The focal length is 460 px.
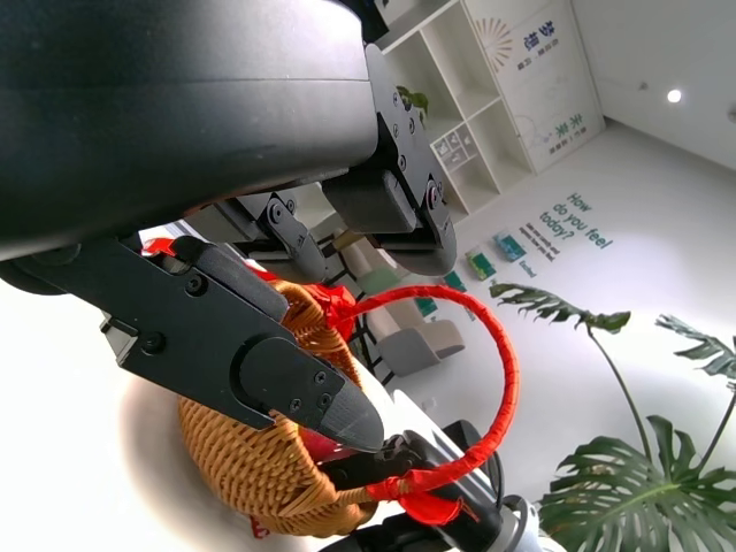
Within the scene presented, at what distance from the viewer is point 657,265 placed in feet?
9.337

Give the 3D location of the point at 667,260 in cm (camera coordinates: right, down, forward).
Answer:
(183.1, -9.7, 282.2)

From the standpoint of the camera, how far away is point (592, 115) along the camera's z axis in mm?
3752

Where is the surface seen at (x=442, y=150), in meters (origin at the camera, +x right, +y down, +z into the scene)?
(0.593, -1.102, 3.983)

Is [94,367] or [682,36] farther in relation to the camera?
[682,36]

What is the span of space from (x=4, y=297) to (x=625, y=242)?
133.95 inches

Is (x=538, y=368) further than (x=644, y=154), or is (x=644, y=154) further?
(x=644, y=154)

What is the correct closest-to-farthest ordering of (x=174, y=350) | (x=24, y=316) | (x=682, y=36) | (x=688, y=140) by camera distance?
1. (x=174, y=350)
2. (x=24, y=316)
3. (x=682, y=36)
4. (x=688, y=140)

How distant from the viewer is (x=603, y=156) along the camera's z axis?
11.883ft

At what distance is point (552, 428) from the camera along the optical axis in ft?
8.546

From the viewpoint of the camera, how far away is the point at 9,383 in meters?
0.232

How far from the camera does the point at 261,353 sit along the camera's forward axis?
0.319ft

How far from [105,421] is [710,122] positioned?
3532 millimetres

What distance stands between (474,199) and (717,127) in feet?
6.064

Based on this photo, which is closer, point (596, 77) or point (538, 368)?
point (538, 368)

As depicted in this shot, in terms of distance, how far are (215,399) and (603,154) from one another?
4131mm

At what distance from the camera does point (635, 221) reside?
10.216 ft

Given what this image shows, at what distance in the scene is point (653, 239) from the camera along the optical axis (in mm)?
2961

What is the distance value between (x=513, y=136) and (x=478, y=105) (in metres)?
0.395

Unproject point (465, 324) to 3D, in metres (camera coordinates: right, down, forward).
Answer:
(0.671, 0.361, 3.368)

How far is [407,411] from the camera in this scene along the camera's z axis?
834 millimetres

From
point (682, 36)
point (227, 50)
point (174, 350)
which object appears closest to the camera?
point (227, 50)

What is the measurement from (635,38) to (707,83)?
558 millimetres
